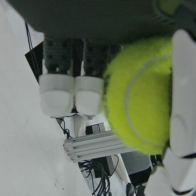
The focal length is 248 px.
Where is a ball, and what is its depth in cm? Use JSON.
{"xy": [139, 95], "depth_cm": 10.6}
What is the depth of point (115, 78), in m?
0.110
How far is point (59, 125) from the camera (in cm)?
69.9
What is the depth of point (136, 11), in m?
0.085
